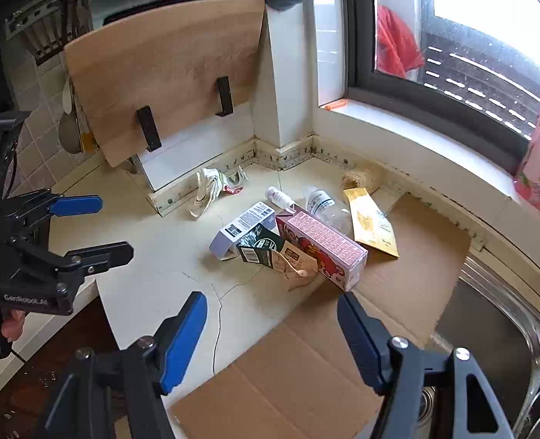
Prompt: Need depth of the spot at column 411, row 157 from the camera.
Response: About 0.369 meters

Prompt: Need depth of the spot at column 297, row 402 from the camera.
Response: About 0.194 meters

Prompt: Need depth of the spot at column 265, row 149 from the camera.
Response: About 0.515 meters

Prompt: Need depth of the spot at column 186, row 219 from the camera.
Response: About 0.422 meters

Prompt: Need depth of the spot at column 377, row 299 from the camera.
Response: About 0.269 meters

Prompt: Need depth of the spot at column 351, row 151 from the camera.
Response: About 0.465 meters

